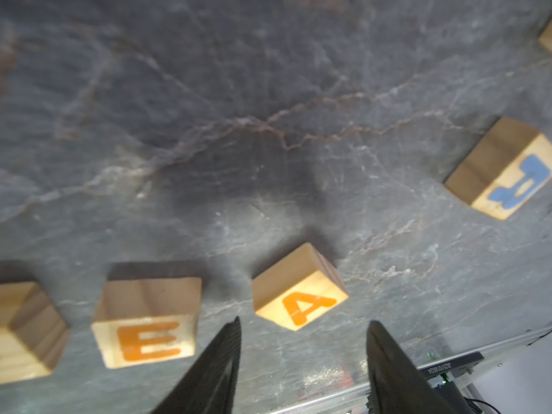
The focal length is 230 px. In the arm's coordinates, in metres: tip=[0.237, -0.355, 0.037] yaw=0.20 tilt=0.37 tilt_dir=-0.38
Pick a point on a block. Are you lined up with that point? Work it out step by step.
Block: at (514, 160)
Going straight down, the gripper lands at: (292, 322)
Offset right in the picture: about 0.077 m
Offset up in the picture: about 0.061 m
Picture right, in the arm's axes = (cos(yaw), sin(yaw)) = (cos(0.20), sin(0.20)) = (0.980, 0.199)
Picture up, in the arm's axes = (-sin(yaw), cos(yaw)) = (-0.199, 0.980)
Move = offset right * picture right + offset up * picture up = 0.077 * (0.980, 0.199) + 0.061 * (-0.199, 0.980) = (0.063, 0.075) m
Goal = tip + move = (0.237, -0.355) + (0.063, 0.075) = (0.300, -0.280) m
Length of the move = sqrt(0.063^2 + 0.075^2) = 0.098 m
Lined up (within 0.02 m)? 0.098 >= 0.02, so no
